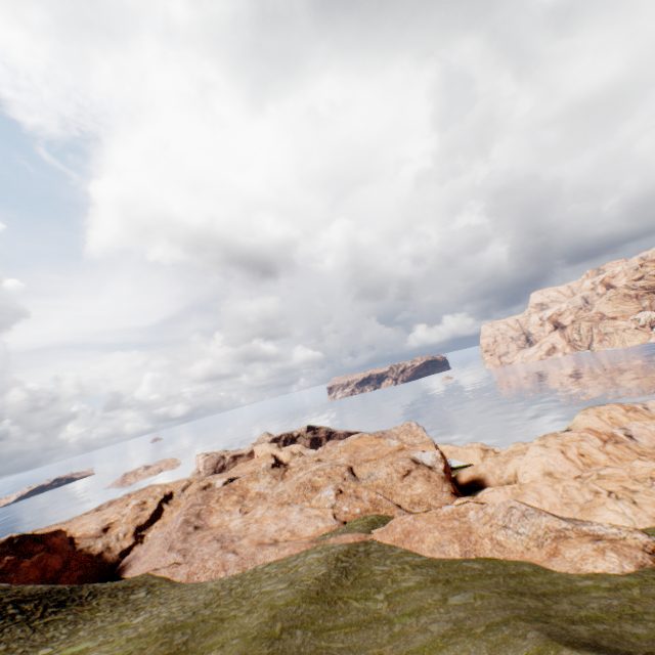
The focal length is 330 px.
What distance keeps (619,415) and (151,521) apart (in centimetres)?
7609

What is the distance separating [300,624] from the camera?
14.7m

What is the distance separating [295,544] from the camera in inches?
1141

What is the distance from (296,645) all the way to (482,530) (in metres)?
14.1

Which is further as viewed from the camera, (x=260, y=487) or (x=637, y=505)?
(x=260, y=487)

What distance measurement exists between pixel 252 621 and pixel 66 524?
6683 cm

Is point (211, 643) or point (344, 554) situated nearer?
point (211, 643)

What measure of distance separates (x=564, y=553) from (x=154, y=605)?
27.0 metres

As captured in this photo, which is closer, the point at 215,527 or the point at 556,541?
the point at 556,541

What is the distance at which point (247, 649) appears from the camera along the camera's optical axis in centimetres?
1335

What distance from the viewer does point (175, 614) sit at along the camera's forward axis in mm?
20000

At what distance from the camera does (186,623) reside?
17.7m

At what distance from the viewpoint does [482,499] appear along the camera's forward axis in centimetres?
2838

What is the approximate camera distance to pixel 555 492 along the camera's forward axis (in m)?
25.3

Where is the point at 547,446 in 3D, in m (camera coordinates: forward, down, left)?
(33.31, 12.13, -22.33)

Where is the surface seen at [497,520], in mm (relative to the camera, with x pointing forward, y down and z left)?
(21391, 12600, -11130)

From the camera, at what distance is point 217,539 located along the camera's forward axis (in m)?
35.0

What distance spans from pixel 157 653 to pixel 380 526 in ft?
65.2

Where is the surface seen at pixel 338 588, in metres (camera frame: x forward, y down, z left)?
(18.20, 14.53, -0.60)

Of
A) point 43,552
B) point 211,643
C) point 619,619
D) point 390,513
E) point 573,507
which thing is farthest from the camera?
point 43,552

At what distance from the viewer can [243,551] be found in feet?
99.2

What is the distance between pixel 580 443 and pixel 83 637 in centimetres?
4207

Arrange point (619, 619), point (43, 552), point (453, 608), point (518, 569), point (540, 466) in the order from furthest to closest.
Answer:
point (43, 552), point (540, 466), point (518, 569), point (453, 608), point (619, 619)
